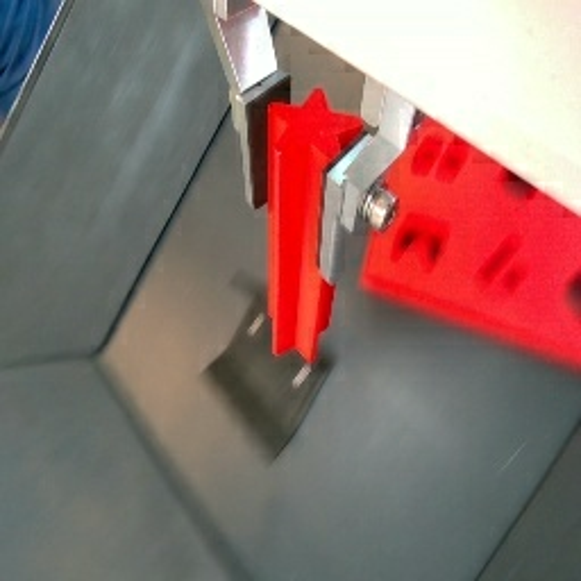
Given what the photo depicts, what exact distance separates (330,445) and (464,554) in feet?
0.502

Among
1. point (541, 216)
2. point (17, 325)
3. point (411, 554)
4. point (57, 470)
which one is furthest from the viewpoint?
point (17, 325)

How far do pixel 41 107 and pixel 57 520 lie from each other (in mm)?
383

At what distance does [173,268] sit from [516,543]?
1.521 feet

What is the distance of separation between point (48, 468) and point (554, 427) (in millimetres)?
574

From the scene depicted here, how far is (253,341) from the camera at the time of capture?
0.448 metres

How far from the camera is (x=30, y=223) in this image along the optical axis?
47.3cm

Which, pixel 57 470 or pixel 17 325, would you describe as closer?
pixel 57 470

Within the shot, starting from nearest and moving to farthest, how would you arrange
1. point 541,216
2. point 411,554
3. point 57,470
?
point 541,216
point 411,554
point 57,470

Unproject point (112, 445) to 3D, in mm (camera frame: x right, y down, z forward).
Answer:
(-231, 157, 473)

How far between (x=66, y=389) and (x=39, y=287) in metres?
0.115

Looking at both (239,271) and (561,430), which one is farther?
(239,271)

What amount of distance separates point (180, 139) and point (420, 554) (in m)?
0.483

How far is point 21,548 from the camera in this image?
15.71 inches

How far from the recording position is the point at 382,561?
1.230 feet

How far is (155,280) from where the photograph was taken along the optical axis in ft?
1.705

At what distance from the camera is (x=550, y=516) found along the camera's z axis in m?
0.315

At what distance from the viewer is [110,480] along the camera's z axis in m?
0.451

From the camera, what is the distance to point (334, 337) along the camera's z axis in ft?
1.379

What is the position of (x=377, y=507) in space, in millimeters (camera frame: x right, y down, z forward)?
(102, 177, 383)

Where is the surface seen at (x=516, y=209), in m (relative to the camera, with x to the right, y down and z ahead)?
(0.216, -0.056, 0.326)

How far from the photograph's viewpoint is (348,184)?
0.330 ft
